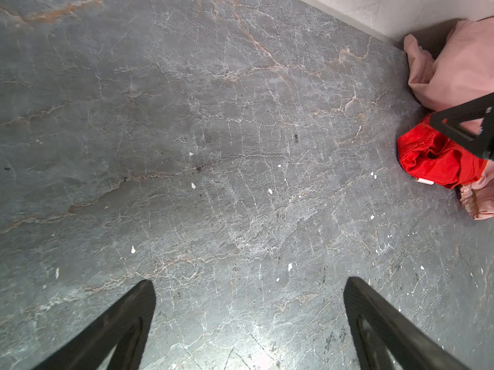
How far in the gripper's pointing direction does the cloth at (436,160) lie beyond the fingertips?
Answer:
21.4 centimeters
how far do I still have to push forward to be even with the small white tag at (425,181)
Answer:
22.4 centimeters
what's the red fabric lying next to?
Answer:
pink fabric
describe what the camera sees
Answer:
A dark grey, cracked-looking marbled surface with white specks, some red and pink fabric at the upper right, and black gripper fingers at the bottom edge.
